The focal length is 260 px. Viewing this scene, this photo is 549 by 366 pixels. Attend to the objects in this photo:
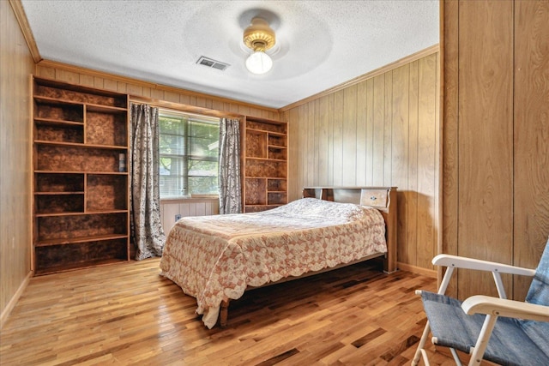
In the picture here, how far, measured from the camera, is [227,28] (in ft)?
8.37

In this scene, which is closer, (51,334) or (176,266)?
(51,334)

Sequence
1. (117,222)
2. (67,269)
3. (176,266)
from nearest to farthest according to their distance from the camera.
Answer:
(176,266) < (67,269) < (117,222)

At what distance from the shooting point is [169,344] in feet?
5.47

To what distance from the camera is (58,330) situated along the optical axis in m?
1.82

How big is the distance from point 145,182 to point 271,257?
251 centimetres

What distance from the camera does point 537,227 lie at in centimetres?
135

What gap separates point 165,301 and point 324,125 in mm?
3311

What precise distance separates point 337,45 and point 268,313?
8.94 ft

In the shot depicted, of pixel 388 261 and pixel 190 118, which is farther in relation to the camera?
pixel 190 118

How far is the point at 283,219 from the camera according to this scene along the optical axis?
10.6 feet

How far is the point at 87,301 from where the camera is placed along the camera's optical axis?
2293 millimetres

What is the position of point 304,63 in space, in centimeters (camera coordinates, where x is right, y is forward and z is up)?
(38, 326, 148)

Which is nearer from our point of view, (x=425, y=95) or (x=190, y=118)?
(x=425, y=95)

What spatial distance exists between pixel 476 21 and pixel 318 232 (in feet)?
6.14

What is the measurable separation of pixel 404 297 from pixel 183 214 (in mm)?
3267

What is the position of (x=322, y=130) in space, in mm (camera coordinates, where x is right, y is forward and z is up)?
(794, 4316, 857)

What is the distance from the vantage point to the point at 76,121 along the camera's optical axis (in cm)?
347

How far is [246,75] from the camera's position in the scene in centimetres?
366

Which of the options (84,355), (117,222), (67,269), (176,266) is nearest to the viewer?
(84,355)

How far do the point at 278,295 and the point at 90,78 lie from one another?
3.66 metres

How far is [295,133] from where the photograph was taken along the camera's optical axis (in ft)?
16.2

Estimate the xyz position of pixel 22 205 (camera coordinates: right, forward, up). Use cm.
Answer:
(-246, 257, -22)
